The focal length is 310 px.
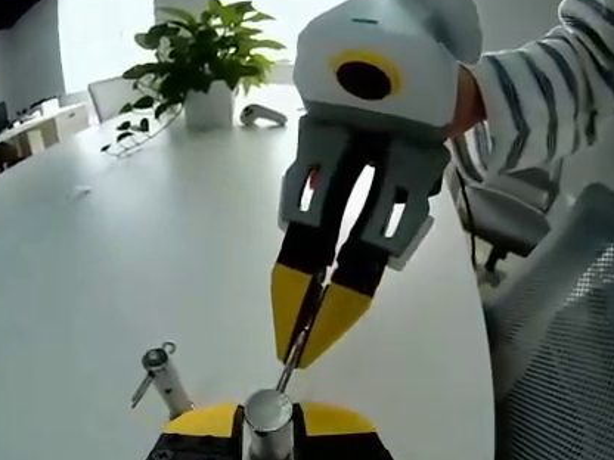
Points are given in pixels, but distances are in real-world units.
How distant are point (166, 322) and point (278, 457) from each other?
0.142 meters

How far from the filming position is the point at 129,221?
0.349 m

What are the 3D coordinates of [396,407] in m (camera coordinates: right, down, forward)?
(0.062, 0.111, 0.172)

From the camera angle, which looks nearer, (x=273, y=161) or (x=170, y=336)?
(x=170, y=336)

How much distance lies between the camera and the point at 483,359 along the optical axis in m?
0.206

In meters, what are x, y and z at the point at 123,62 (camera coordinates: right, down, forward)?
(-1.839, -1.867, 2.548)

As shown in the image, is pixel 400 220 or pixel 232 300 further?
pixel 232 300

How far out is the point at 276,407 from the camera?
0.367ft

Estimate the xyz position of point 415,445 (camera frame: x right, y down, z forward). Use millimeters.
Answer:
(72, 127, 148)

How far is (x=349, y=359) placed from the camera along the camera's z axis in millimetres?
205

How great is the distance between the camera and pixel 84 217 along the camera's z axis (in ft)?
1.175

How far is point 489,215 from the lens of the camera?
112.5 centimetres

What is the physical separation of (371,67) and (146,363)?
0.160m

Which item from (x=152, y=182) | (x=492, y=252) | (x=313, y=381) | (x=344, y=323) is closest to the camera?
(x=344, y=323)

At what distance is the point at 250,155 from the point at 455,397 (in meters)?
0.509

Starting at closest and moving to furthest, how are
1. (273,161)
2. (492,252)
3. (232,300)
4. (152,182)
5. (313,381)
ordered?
(313,381)
(232,300)
(152,182)
(273,161)
(492,252)

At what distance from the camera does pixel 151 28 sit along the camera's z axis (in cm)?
58.9

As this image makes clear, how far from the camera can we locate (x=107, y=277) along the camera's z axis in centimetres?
25.6

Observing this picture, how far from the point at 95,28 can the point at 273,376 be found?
13.043ft

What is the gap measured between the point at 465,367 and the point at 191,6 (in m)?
2.912

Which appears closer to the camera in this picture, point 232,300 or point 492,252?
point 232,300

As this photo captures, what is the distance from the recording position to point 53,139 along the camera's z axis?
2.202 m

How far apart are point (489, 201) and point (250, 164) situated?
3.850ft
